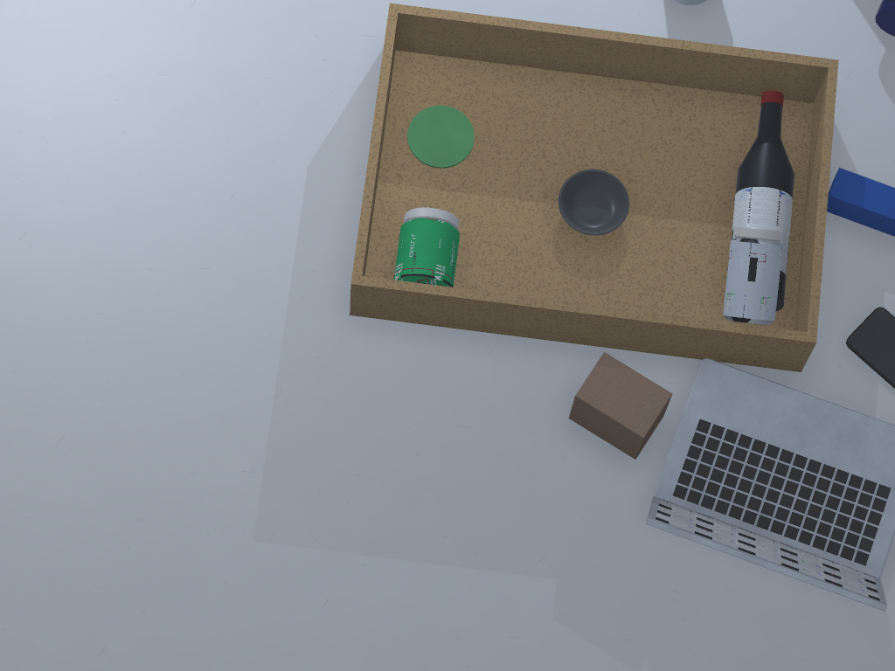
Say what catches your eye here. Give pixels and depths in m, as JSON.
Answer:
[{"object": "box", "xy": [620, 405], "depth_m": 3.563}, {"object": "bowl", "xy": [593, 202], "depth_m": 3.751}]

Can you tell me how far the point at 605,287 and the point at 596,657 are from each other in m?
0.499

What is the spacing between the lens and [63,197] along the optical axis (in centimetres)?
372.6

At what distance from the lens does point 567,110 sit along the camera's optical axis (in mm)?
3797

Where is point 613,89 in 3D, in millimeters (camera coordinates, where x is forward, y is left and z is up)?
(3810, -225, 335)

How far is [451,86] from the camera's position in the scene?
3801 mm

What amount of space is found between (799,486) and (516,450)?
1.213 ft

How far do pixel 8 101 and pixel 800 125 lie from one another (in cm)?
107.1

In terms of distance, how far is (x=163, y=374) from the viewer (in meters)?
3.651

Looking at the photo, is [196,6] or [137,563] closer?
[137,563]

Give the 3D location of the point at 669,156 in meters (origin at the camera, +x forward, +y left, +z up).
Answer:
(3.782, -0.300, 0.241)

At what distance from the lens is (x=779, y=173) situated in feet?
12.141

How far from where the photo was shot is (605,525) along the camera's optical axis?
361.2 centimetres

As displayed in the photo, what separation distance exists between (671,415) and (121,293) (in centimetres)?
74.1

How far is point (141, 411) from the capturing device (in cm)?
363.3

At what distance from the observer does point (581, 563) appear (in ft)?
11.790
